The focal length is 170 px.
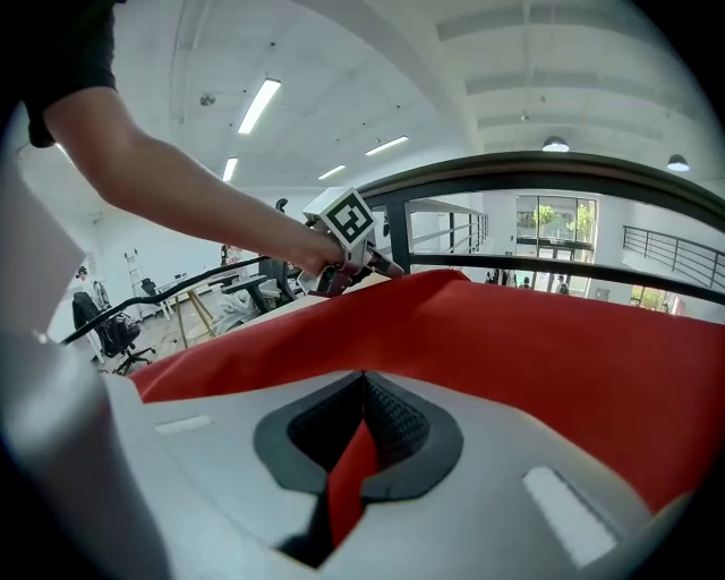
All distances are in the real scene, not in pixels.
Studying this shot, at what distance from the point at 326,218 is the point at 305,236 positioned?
0.133 feet

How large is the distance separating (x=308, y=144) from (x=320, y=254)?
5942 mm

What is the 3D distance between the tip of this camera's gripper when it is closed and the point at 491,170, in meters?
0.436

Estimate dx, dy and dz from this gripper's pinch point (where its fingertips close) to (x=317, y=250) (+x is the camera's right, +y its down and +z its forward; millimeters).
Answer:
(-63, -111, 142)

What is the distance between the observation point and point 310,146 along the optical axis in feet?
13.841

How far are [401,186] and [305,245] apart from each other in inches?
13.11

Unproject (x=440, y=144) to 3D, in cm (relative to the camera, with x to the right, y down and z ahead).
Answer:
(204.0, -393.6, 361.6)

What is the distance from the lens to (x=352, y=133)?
387.5 centimetres

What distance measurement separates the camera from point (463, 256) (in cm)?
42.0

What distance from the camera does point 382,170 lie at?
5.164 metres

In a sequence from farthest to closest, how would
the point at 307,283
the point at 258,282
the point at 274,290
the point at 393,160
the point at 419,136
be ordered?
the point at 393,160 > the point at 419,136 > the point at 274,290 > the point at 258,282 > the point at 307,283

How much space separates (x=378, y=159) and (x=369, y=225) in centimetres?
628.6

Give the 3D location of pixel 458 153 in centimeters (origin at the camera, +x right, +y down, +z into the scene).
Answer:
(246.6, -359.5, 350.2)

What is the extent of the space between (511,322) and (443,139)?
550.7 cm

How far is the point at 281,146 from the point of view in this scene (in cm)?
379.3

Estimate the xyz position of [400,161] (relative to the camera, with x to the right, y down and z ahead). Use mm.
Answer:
(1112, -4000, 4583)

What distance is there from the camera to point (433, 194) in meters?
0.380

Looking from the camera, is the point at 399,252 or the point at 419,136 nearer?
the point at 399,252

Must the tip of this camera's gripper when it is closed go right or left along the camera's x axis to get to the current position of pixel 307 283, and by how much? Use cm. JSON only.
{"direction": "left", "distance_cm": 9.5}

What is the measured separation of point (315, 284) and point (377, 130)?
5.631 metres

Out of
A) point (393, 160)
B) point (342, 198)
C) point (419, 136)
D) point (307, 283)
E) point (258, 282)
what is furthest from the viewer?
point (393, 160)

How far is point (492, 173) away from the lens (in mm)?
273

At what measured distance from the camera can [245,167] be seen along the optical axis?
3.939 metres

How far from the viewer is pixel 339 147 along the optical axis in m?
4.623

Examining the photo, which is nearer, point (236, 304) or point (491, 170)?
point (491, 170)
